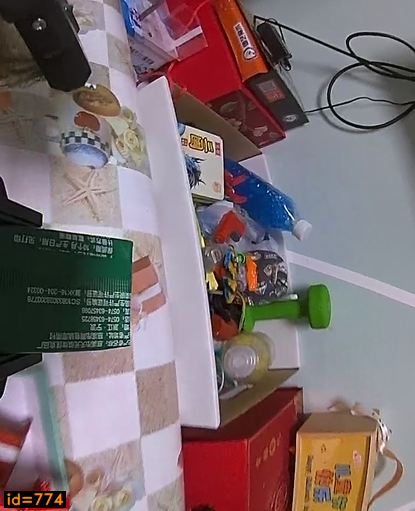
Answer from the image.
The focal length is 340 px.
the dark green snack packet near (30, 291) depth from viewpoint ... 0.09 metres
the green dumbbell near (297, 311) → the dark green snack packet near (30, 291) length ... 0.51 metres
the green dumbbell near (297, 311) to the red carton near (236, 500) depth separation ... 0.21 metres
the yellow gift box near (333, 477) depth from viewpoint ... 0.43 metres
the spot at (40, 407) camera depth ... 0.18 metres
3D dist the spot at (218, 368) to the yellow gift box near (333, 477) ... 0.28 metres
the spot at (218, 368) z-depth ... 0.41 metres
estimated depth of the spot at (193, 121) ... 0.51 metres
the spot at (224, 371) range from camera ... 0.40 metres
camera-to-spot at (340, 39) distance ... 0.57 metres
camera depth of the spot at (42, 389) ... 0.18 metres
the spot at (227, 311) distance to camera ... 0.49 metres
